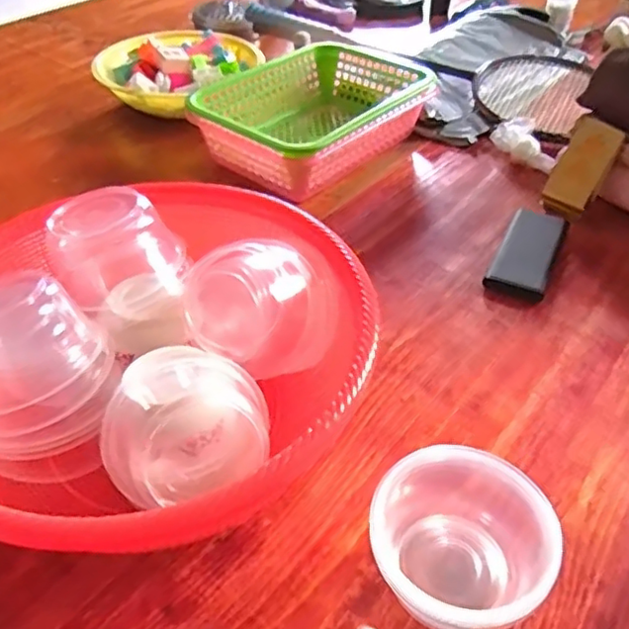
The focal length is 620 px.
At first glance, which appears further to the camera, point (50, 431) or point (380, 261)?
point (380, 261)

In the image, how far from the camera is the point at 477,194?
80.4 cm

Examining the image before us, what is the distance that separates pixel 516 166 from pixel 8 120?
0.757 metres

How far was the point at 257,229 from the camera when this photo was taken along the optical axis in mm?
565

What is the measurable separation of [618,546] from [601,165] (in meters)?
0.460

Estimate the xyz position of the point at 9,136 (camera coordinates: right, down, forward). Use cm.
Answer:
(-45.4, -26.4, 93.2)

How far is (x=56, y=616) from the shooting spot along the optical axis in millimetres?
419

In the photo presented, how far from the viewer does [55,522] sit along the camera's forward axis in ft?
1.119

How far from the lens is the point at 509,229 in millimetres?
721

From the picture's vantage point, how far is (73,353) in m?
0.450

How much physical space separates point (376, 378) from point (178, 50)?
0.671m

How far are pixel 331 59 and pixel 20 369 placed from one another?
706mm

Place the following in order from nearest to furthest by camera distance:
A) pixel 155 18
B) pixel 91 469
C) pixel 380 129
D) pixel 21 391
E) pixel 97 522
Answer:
pixel 97 522
pixel 21 391
pixel 91 469
pixel 380 129
pixel 155 18

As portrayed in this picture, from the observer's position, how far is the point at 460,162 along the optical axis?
86.2cm

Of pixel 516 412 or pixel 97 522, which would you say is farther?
pixel 516 412

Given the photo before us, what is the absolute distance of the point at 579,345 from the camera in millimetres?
601

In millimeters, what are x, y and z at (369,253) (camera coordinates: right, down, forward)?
(63, -70, 712)

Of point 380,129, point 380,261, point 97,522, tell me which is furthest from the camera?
point 380,129

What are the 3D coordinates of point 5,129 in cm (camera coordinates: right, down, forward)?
(-46.5, -27.9, 94.2)

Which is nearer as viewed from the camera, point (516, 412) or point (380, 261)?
point (516, 412)

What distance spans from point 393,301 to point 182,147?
42.8 cm

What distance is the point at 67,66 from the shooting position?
3.624 feet

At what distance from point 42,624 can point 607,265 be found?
0.643 meters
